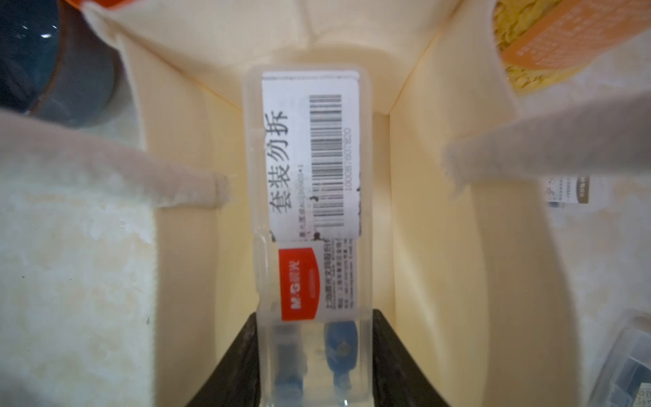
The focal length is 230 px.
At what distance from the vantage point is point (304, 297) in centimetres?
8.4

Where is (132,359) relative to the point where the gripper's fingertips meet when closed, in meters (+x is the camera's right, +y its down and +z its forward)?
(-0.185, 0.100, 0.132)

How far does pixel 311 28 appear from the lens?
0.258 feet

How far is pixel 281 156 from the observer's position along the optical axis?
7.9 cm

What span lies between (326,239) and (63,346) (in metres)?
0.330

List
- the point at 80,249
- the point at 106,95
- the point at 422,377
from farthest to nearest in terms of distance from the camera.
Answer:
the point at 80,249 → the point at 106,95 → the point at 422,377

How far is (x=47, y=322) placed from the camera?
0.236m

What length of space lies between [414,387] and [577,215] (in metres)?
0.239

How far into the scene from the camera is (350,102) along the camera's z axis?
7.8cm

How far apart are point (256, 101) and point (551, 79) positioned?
220 millimetres

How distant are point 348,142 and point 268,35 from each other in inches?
1.76

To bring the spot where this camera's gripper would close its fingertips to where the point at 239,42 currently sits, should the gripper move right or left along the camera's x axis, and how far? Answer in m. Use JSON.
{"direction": "left", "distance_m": 0.028}

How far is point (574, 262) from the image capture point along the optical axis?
0.634 feet

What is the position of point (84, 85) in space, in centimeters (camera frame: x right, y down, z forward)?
(-19.3, -8.6, 18.8)

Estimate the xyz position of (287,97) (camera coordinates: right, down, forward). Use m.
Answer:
(-0.010, -0.031, 0.077)

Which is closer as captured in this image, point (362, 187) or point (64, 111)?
point (362, 187)

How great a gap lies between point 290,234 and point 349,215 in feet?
0.072

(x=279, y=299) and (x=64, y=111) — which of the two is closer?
(x=279, y=299)

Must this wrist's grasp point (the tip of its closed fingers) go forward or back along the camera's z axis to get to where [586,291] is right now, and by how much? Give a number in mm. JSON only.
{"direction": "forward", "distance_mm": 96}

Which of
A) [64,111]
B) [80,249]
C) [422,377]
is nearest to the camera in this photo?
[422,377]

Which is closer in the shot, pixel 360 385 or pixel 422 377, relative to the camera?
pixel 422 377

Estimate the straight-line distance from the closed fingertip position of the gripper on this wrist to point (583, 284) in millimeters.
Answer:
244

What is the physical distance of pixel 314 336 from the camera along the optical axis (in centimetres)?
8.5

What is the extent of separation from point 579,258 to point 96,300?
0.451 meters

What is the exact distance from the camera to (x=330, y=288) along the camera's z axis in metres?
0.084

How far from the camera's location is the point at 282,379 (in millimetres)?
85

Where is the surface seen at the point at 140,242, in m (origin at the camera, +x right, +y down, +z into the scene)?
(-0.179, 0.042, 0.229)
